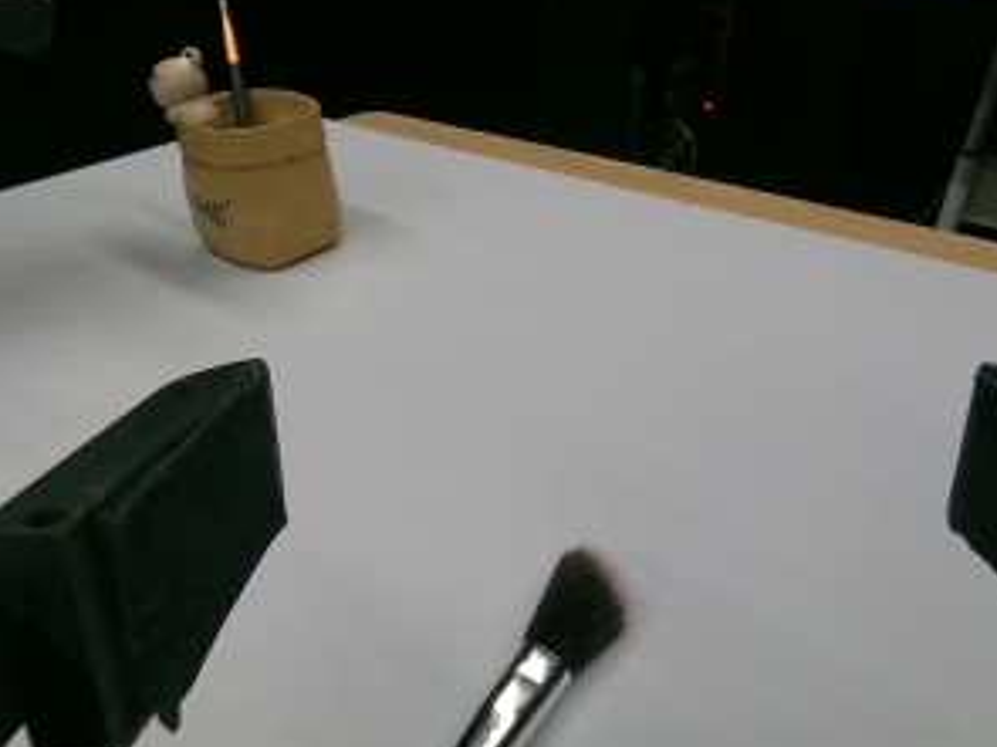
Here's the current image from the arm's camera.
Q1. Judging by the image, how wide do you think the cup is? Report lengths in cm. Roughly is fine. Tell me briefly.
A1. Close to 8 centimetres.

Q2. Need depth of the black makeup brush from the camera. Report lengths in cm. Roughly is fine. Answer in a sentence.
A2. The camera is 19 centimetres from the black makeup brush.

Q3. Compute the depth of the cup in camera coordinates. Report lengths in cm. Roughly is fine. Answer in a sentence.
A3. The depth is 37 centimetres.

